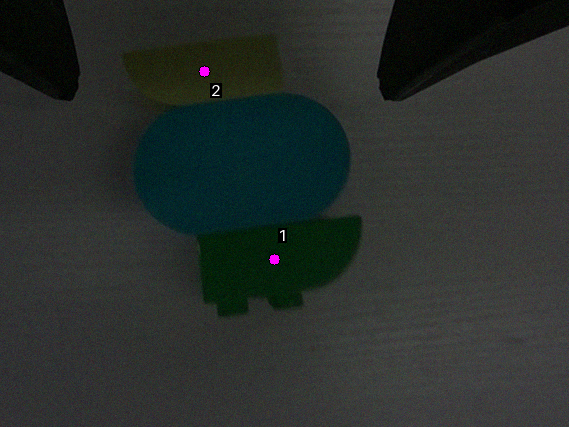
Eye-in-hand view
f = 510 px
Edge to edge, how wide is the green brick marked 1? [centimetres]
2.3 cm
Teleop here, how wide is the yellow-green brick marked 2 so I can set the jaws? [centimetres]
1.8 cm
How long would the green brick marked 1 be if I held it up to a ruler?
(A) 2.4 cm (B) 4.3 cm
B
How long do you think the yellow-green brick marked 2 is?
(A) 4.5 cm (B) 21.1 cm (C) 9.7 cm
A
